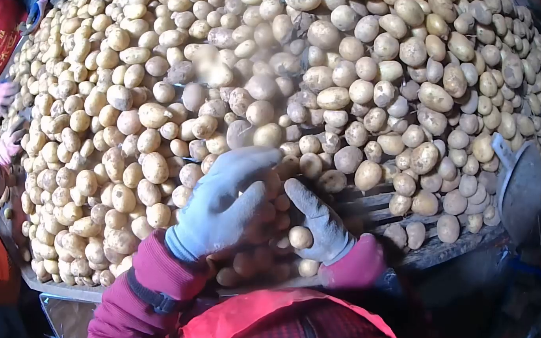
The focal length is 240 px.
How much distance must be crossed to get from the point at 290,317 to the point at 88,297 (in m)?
0.441

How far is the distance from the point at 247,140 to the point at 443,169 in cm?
36.3

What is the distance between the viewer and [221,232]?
0.244m

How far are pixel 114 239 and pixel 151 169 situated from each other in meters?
0.138

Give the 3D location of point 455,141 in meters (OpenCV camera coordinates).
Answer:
(0.338, -0.058, 0.348)

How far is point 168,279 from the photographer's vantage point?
0.228 meters

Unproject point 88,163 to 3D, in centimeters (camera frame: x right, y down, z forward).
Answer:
(-34.9, -1.7, 37.3)

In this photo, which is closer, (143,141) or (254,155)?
(254,155)

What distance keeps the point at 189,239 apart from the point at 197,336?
0.105 meters

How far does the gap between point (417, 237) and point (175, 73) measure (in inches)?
21.26

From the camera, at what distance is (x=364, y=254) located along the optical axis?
0.955ft

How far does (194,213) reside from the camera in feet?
0.808

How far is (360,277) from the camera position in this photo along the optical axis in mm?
283

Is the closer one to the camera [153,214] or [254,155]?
[254,155]

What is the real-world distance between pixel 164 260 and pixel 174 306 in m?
0.071

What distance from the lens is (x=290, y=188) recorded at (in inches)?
11.20

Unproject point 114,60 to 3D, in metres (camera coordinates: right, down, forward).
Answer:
(-0.311, -0.228, 0.381)

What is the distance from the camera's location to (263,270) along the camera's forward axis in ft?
1.240

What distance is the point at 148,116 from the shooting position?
1.169 feet

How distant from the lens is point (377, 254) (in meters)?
0.296
